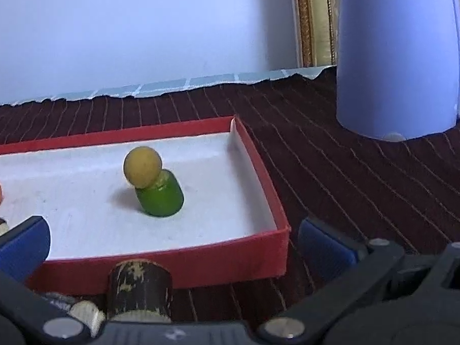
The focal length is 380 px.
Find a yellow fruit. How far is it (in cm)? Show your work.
Pixel: (143, 163)
Edge pixels: (128, 180), (156, 152)
Span in pixels = sqrt((156 - 128)^2 + (180 - 152)^2) = 40 px
Physical span ≈ 2.8 cm
Distance = focal length * physical span / span in pixels = 380 * 2.8 / 40 = 26.6 cm
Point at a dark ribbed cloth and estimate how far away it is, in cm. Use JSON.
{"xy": [428, 193], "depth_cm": 23.7}
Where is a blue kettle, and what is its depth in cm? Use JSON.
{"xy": [402, 62], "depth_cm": 31.4}
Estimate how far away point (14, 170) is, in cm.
37.4
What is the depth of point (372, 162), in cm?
29.9
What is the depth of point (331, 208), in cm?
25.3
